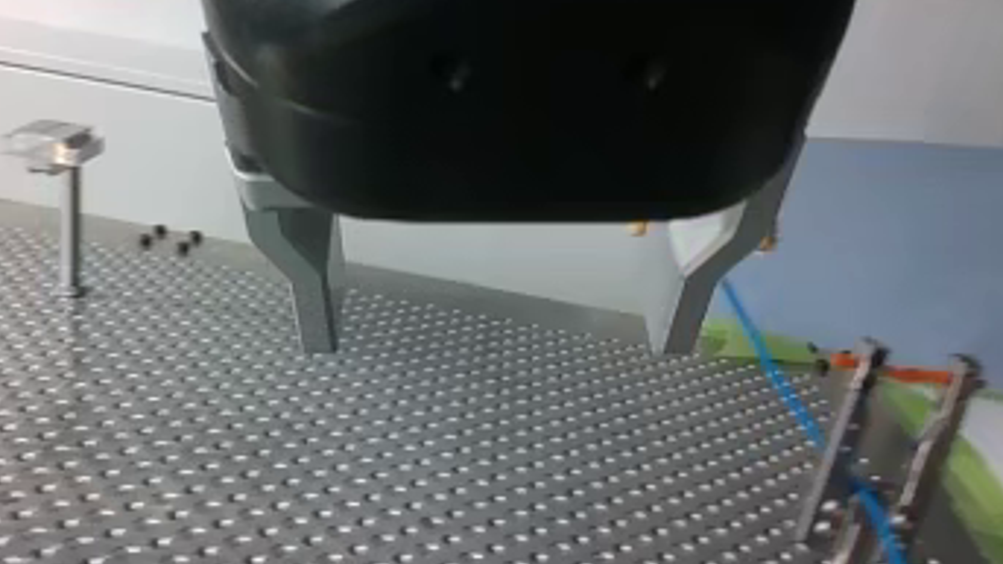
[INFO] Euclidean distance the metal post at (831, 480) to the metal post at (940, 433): 1.2 inches
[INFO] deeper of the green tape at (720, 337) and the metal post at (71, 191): the green tape
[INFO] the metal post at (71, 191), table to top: 3.1 inches
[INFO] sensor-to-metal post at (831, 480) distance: 9.8 inches
